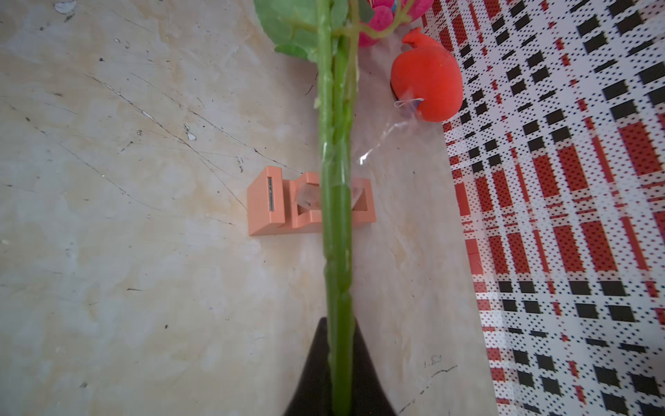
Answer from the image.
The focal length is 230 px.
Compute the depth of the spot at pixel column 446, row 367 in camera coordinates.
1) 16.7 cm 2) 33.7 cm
2
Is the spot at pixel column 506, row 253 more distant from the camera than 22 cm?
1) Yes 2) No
1
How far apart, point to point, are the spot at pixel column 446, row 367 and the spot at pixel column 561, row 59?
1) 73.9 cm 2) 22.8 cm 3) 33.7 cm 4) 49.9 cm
4
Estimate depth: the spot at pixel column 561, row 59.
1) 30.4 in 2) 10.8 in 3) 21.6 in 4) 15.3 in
4
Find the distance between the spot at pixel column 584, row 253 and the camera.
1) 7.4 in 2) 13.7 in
2
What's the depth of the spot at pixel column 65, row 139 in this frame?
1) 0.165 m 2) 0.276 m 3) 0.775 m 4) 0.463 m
1
